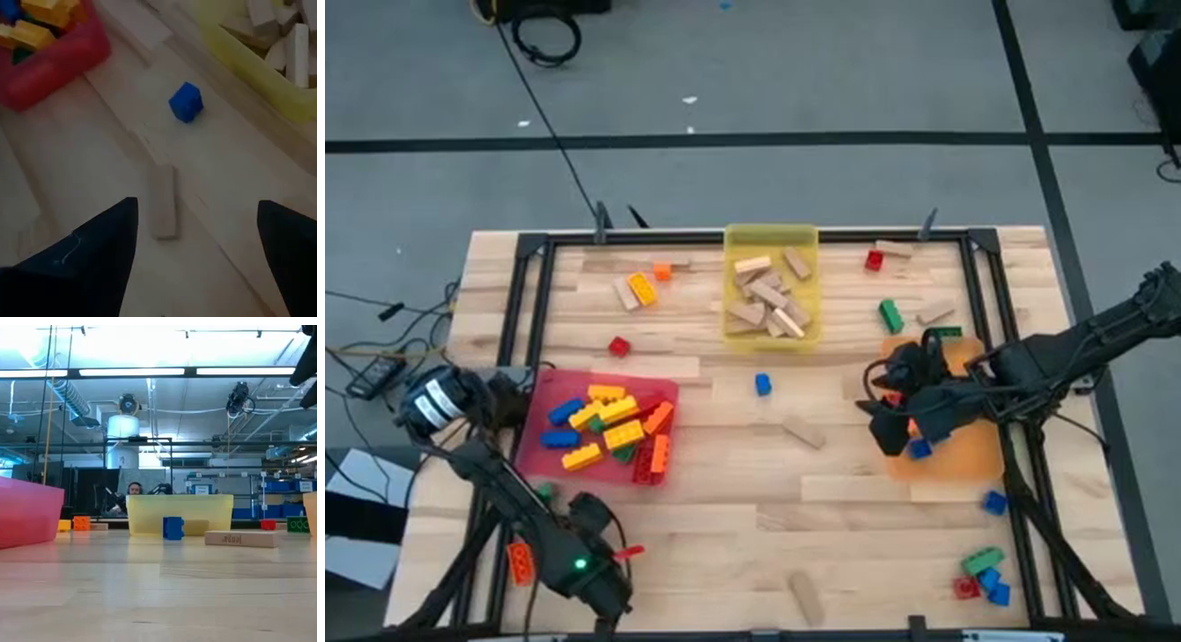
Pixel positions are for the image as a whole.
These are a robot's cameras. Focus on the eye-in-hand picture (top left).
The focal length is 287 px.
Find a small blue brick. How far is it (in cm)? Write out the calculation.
Pixel: (186, 100)
Endpoints: (175, 116), (199, 89)
Size in pixels = √((199 − 175)² + (116 − 89)²) = 36 px
Physical size ≈ 4.0 cm
Depth = focal length × physical size / size in pixels = 287 × 4.0 / 36 = 31.9 cm
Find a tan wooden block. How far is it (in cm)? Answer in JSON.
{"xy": [165, 202], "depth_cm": 29.0}
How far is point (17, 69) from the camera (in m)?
0.357
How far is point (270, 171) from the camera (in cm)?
29.1
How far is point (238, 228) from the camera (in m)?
0.276
